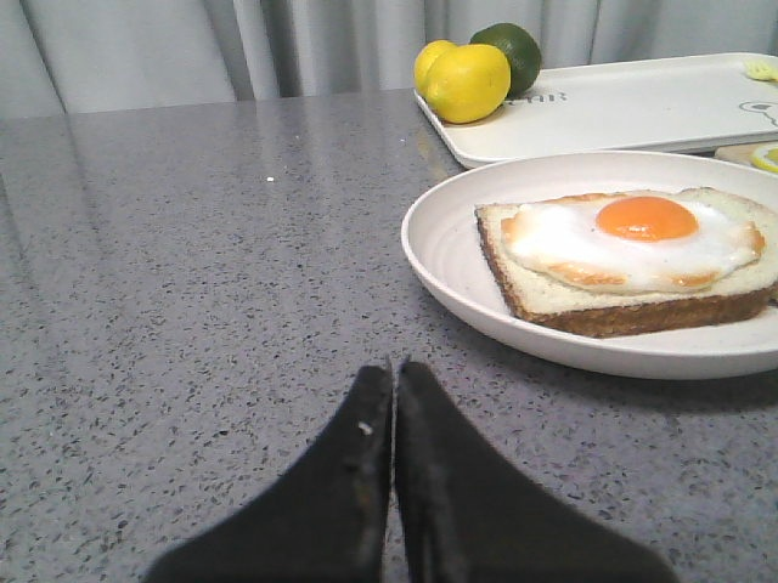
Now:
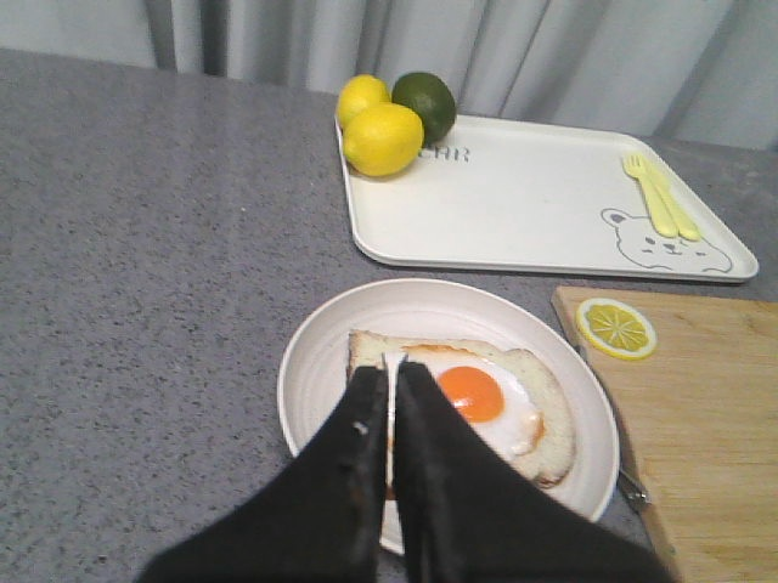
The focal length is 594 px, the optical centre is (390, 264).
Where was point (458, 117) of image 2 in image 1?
[543, 70]
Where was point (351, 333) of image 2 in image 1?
[477, 209]
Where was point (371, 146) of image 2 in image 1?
[455, 81]
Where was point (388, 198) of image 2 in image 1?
[487, 133]
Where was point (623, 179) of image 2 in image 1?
[751, 83]
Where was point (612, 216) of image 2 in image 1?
[754, 107]
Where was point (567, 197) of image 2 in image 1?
[692, 102]
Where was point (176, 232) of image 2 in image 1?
[269, 187]
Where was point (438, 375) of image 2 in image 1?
[597, 213]
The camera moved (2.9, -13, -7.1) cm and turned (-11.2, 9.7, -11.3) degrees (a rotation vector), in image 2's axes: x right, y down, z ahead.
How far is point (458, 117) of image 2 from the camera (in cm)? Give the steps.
Match in image 1: (543, 70)
Lens distortion: small
Without the rotation = (543, 70) rotated by (11.2, -9.7, 11.3) degrees = (496, -32)
Disparity in y = -32 - 117 = -149 px
Pixels from centre = -32 - 264 = -296 px
Depth = (focal length * move down - pixels from centre * move ahead) / disparity = (594 * (-13) - (-296) * (-7.1)) / (-149) = (-7722 - 2101.6) / (-149) = -9823.6 / (-149) = 65.9 cm
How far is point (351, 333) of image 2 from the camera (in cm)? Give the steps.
Match in image 1: (477, 209)
Lens distortion: small
Without the rotation = (477, 209) rotated by (11.2, -9.7, 11.3) degrees = (398, 99)
Disparity in y = 99 - 333 = -234 px
Pixels from centre = 99 - 264 = -165 px
Depth = (focal length * move down - pixels from centre * move ahead) / disparity = (594 * (-13) - (-165) * (-7.1)) / (-234) = (-7722 - 1171.5) / (-234) = -8893.5 / (-234) = 38.0 cm
